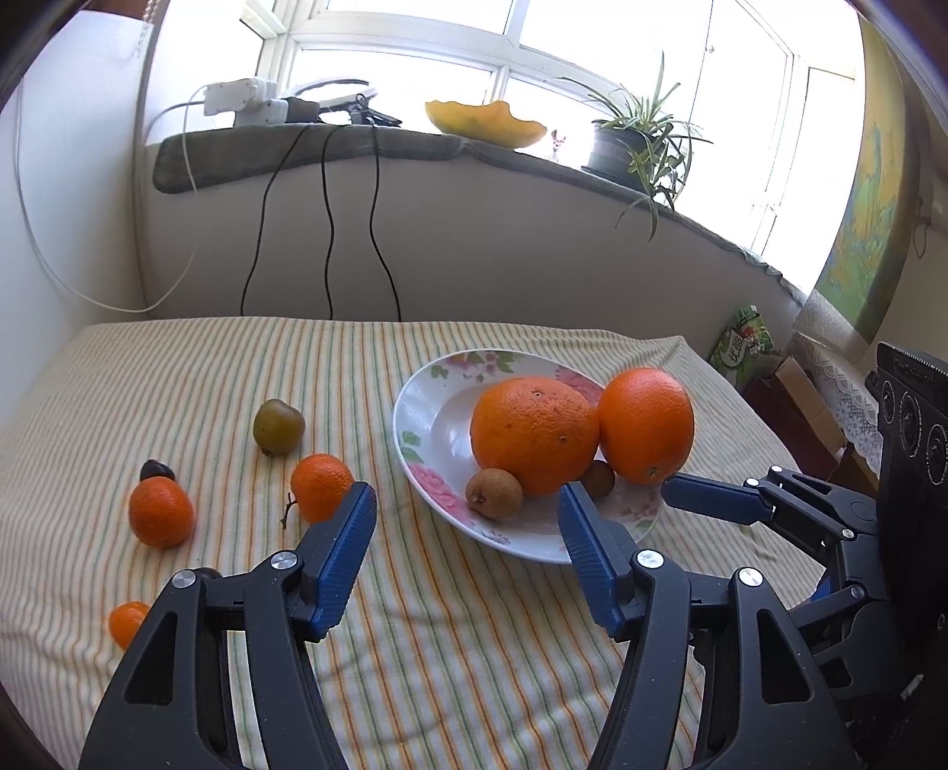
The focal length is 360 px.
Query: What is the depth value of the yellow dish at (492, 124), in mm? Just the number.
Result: 375
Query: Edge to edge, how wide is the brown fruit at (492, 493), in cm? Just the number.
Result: 2.8
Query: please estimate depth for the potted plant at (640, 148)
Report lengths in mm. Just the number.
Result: 405
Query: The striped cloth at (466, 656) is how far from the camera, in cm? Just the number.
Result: 13.1
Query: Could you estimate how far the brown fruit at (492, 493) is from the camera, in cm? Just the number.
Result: 16.7
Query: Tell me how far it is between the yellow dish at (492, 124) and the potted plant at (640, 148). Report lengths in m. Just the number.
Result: 0.228
